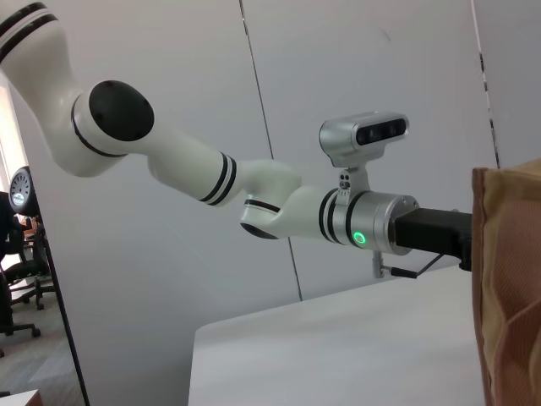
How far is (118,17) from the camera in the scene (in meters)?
0.83

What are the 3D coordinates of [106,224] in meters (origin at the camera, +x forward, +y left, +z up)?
(0.856, 0.283, -0.034)

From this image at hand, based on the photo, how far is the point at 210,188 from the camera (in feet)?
1.85

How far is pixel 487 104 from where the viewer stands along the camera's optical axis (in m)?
0.91

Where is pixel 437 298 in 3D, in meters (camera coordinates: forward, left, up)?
(0.776, -0.243, -0.142)

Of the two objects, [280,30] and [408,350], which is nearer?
[408,350]

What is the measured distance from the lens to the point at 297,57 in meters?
0.87

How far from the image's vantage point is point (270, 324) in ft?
2.64

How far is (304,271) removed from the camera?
90.4 cm

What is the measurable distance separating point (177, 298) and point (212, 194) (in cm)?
36.5

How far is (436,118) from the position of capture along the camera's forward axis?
2.974ft

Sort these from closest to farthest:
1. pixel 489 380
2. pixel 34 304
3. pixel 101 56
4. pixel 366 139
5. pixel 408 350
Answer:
pixel 489 380 < pixel 366 139 < pixel 408 350 < pixel 101 56 < pixel 34 304

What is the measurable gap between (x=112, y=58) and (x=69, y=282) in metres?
0.38

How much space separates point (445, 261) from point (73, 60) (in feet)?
2.37

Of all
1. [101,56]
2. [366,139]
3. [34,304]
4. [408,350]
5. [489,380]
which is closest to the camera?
[489,380]

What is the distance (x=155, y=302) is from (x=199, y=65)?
40.6cm

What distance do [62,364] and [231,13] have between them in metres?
2.33

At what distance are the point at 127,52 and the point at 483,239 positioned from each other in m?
0.67

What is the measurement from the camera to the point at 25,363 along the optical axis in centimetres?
276.0

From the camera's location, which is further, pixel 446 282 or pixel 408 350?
pixel 446 282

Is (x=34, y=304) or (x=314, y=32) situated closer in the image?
(x=314, y=32)

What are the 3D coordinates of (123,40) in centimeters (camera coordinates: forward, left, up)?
(83.2, 24.6, 26.4)

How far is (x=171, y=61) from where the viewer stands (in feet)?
2.77
